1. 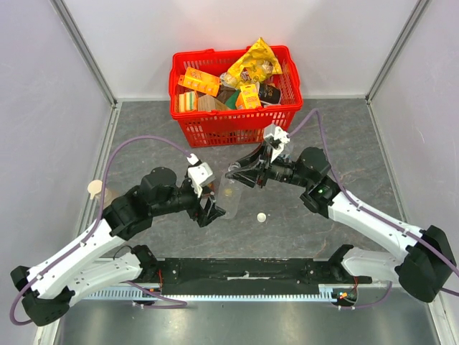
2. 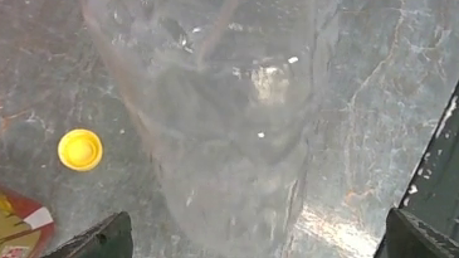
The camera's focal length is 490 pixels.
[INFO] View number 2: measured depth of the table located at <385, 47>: 0.431 m
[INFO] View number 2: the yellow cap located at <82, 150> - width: 0.032 m
